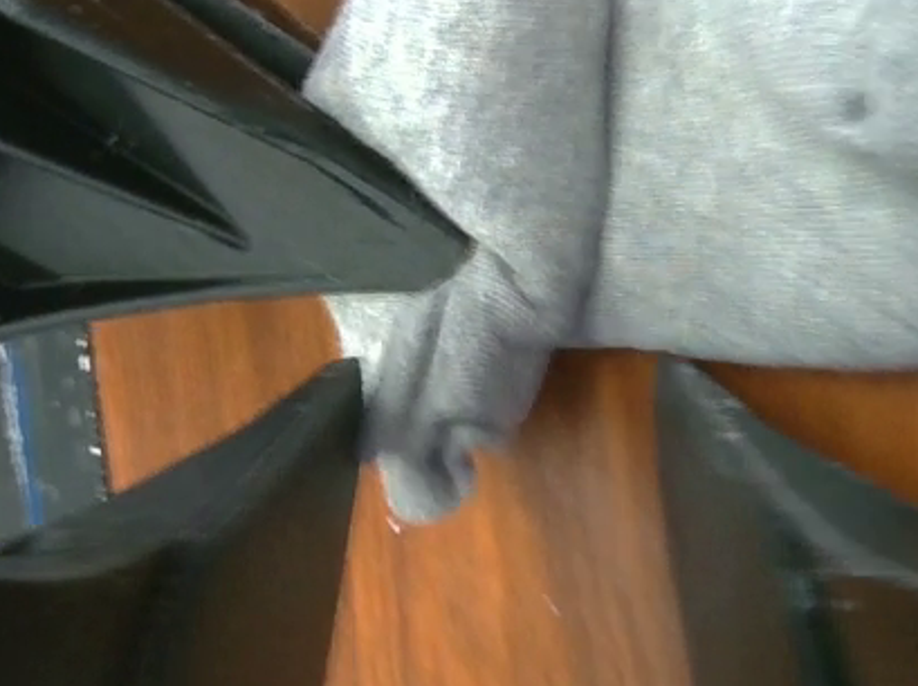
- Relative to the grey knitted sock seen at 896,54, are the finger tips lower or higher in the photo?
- Lower.
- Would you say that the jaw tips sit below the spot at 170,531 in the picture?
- No.
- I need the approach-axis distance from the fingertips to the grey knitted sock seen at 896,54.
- 1.0 cm.
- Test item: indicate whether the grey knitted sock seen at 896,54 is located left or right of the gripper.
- Right.
